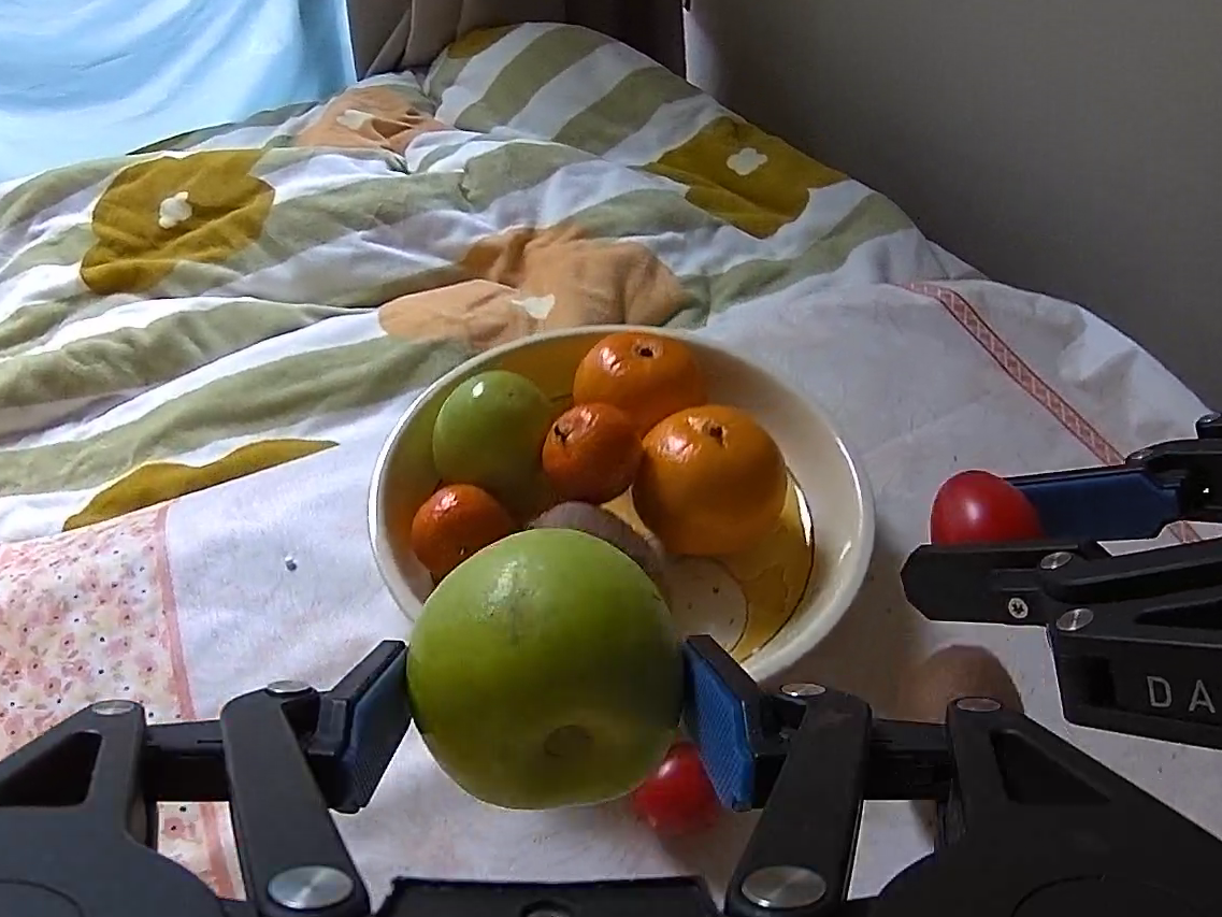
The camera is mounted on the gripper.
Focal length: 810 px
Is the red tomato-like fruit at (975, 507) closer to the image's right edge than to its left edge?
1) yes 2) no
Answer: 1
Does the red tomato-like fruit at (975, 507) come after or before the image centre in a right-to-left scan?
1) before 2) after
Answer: 1
